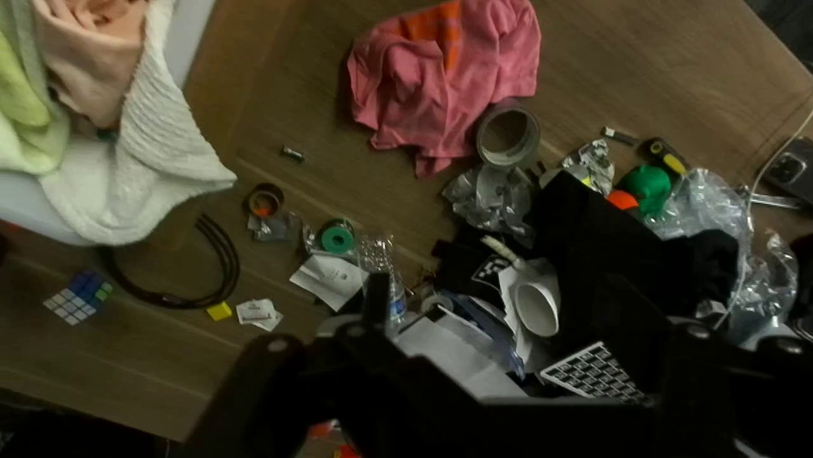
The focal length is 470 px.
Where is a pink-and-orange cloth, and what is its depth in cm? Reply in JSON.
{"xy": [447, 59], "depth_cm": 57.6}
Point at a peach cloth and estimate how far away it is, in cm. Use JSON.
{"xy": [89, 29], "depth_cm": 25.0}
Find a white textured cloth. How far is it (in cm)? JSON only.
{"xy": [117, 185], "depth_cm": 29.4}
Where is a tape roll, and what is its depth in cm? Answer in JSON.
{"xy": [503, 159], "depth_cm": 66.6}
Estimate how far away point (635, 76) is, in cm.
64.9
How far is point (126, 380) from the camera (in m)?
0.919
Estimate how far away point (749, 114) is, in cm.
68.7
